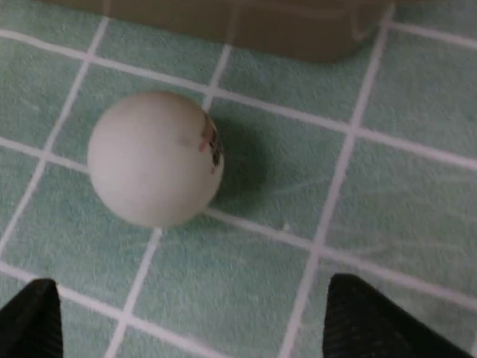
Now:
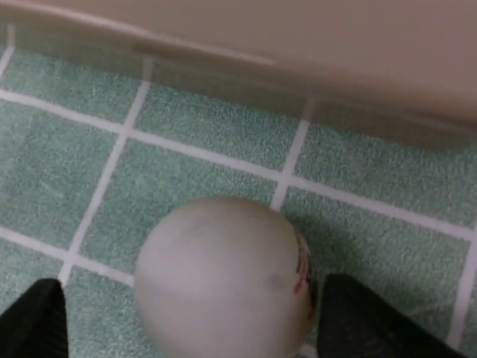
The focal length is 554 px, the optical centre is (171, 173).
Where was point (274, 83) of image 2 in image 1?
moved
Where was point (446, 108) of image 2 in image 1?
moved
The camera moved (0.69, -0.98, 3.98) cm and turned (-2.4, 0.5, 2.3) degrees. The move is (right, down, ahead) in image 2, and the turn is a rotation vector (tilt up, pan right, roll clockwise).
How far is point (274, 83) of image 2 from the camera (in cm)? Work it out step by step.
Match in image 1: it moved, so can't triangulate
Depth by eye ≈ 6.0 cm
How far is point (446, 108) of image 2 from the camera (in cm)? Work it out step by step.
Match in image 1: it moved, so can't triangulate
Depth by eye ≈ 5.4 cm
